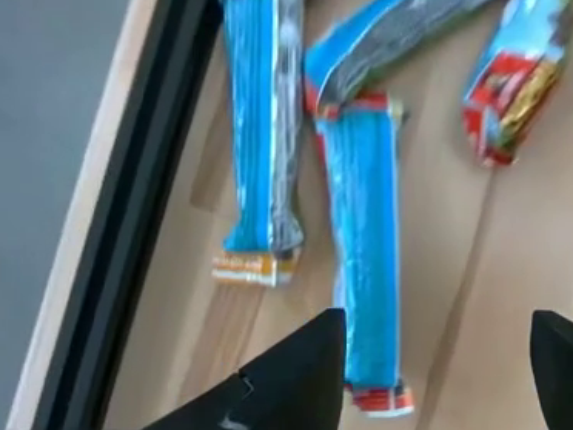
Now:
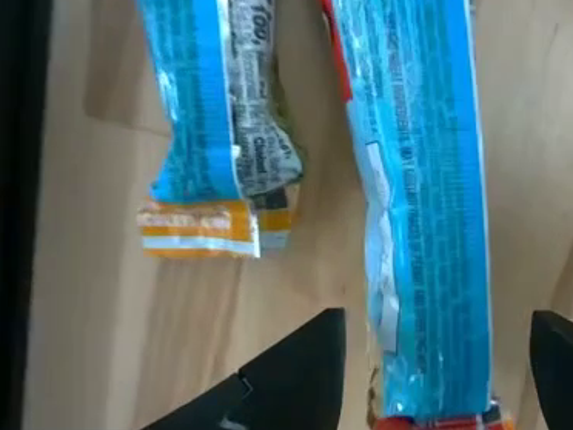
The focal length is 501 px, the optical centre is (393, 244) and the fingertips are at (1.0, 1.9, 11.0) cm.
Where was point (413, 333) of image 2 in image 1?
[354, 328]
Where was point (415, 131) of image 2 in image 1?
[360, 223]
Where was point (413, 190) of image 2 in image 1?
[358, 252]
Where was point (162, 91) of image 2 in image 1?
[238, 194]
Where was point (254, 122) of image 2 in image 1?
[281, 213]
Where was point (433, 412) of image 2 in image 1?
[361, 380]
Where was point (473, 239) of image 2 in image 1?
[390, 279]
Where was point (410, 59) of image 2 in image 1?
[361, 188]
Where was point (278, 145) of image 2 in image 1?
[291, 226]
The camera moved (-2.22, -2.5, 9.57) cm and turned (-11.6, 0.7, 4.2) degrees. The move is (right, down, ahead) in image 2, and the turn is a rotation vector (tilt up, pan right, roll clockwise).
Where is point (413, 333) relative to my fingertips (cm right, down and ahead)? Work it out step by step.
Match in image 1: (354, 328)
Lens distortion: small
Without the rotation = (354, 328) rotated by (11.6, -0.7, -4.2) degrees = (351, 229)
Parallax in y = 229 - 333 = -104 px
Pixels from centre = 229 - 244 = -15 px
Depth = (focal length * move down - pixels from centre * move ahead) / parallax = (501 * (-2.5) - (-15) * 9.57) / (-104) = (-1252.5 - (-143.55)) / (-104) = -1108.95 / (-104) = 10.7 cm
Right of the camera = (x - centre x) * depth / focal length = (413 - 393) * 10.7 / 501 = 0.4 cm
Down from the camera = (y - centre y) * depth / focal length = (333 - 244) * 10.7 / 501 = 1.9 cm
Offset = (right, down, depth) - fingertips = (0.4, 1.9, 10.7) - (1.0, 1.9, 11.0) = (-0.6, 0.0, -0.3) cm
Is that point where the fingertips would close? yes
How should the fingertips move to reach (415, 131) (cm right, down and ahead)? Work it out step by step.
Match in image 1: (360, 223)
Lens distortion: small
Without the rotation = (360, 223) rotated by (11.6, -0.7, -4.2) degrees = (347, 122)
Parallax in x = 347 - 415 = -68 px
Pixels from centre = 347 - 393 = -46 px
Depth = (focal length * move right - pixels from centre * move ahead) / parallax = (501 * (-2.22) - (-46) * 9.57) / (-68) = (-1112.22 - (-440.22)) / (-68) = -672 / (-68) = 9.9 cm
Right of the camera = (x - centre x) * depth / focal length = (415 - 393) * 9.9 / 501 = 0.4 cm
Down from the camera = (y - centre y) * depth / focal length = (131 - 244) * 9.9 / 501 = -2.2 cm
Offset = (right, down, depth) - fingertips = (0.4, -2.2, 9.9) - (1.0, 1.9, 11.0) = (-0.6, -4.1, -1.1) cm
Is that point where the fingertips would close? no
